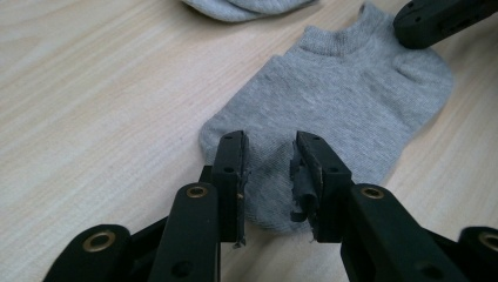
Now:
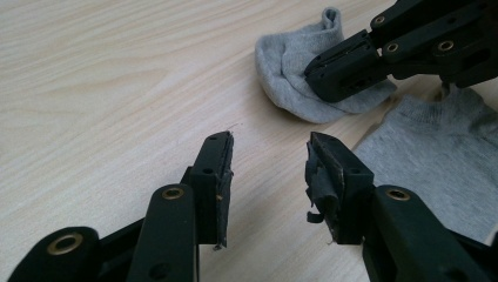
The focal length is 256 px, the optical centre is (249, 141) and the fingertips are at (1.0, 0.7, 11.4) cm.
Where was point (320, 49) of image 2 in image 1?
out of view
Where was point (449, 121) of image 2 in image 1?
[356, 52]
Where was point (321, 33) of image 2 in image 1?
out of view
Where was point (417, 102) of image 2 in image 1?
[321, 33]
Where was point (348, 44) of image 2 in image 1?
out of view
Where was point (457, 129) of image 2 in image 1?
[366, 61]
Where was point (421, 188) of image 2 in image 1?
[310, 126]
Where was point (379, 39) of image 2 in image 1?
out of view
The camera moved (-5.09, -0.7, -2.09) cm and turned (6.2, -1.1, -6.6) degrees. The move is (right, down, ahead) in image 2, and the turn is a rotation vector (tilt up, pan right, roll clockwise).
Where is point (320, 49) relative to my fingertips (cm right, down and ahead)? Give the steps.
Same point in image 1: out of view, so can't triangulate
Depth ≈ 17.0 cm
Right of the camera = (x − centre x) × depth ÷ focal length = (320 − 249) × 17.0 ÷ 256 = 4.7 cm
Down from the camera = (y − centre y) × depth ÷ focal length = (49 − 141) × 17.0 ÷ 256 = -6.1 cm
Offset = (right, down, depth) − fingertips = (4.7, -6.1, 17.0) − (1.0, 0.7, 11.4) = (3.7, -6.8, 5.6) cm
Between the fingers? no
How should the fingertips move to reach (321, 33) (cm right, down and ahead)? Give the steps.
Same point in image 1: out of view, so can't triangulate
Depth ≈ 16.9 cm
Right of the camera = (x − centre x) × depth ÷ focal length = (321 − 249) × 16.9 ÷ 256 = 4.8 cm
Down from the camera = (y − centre y) × depth ÷ focal length = (33 − 141) × 16.9 ÷ 256 = -7.1 cm
Offset = (right, down, depth) − fingertips = (4.8, -7.1, 16.9) − (1.0, 0.7, 11.4) = (3.8, -7.8, 5.5) cm
Between the fingers? no
